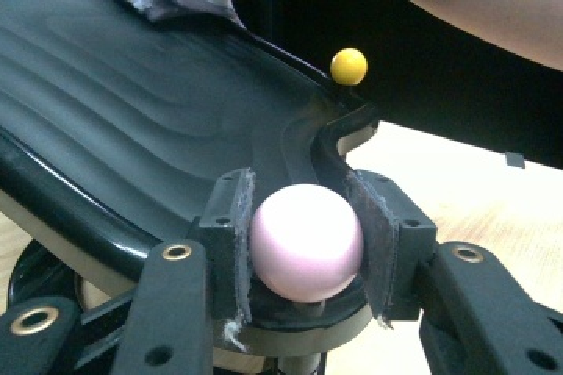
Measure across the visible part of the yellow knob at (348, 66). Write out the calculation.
Actual size ≈ 3.1 cm
Opposite edges: (348, 49), (348, 85)
Size in the image = 85 - 49 = 36 px
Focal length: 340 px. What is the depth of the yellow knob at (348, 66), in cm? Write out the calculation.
Depth = focal length · actual size / size in the image = 340 · 3.1 / 36 = 29.3 cm
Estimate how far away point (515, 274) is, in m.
0.263
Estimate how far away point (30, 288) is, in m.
0.223
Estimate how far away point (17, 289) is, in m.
0.221
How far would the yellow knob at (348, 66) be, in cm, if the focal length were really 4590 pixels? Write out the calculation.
Depth = focal length · actual size / size in the image = 4590 · 3.1 / 36 = 395.2 cm
